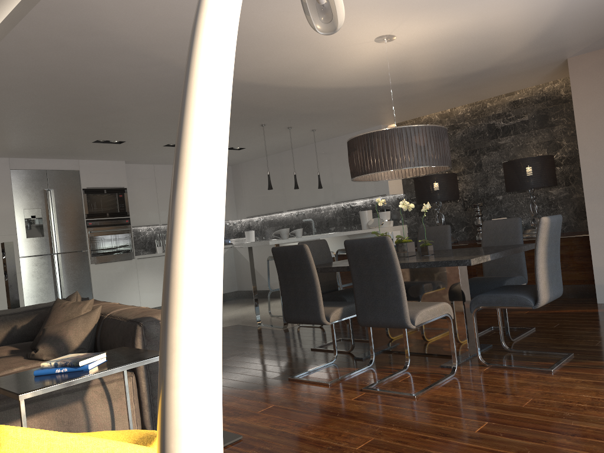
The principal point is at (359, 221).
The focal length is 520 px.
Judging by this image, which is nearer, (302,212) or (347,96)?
(347,96)

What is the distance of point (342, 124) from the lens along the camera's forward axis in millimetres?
7238

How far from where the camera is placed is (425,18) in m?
3.81

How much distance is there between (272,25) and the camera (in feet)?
11.9

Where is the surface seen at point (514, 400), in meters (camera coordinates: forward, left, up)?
(2.82, -0.85, -0.97)

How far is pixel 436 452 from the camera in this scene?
7.53 feet

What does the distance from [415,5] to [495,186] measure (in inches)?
148

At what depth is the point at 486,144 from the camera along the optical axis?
6.93 m

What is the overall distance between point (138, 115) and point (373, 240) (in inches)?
145

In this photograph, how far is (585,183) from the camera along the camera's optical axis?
5237mm

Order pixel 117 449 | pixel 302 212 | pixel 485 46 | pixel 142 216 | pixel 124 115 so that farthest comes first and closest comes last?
pixel 302 212, pixel 142 216, pixel 124 115, pixel 485 46, pixel 117 449

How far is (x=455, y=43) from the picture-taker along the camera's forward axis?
14.6 ft

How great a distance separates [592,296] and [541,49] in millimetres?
2631

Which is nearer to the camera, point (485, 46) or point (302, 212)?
point (485, 46)

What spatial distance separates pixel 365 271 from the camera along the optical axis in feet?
10.5

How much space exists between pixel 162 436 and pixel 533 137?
6699mm

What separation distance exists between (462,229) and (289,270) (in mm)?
4109

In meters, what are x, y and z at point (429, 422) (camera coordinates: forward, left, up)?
(2.65, -0.36, -1.03)

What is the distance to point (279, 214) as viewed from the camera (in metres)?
9.65

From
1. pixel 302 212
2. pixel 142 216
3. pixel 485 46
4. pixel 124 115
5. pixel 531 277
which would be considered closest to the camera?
pixel 485 46

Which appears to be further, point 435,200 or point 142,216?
point 142,216

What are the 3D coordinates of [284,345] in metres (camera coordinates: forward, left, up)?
(4.93, 0.71, -1.18)

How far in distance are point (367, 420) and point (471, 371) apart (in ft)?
3.16
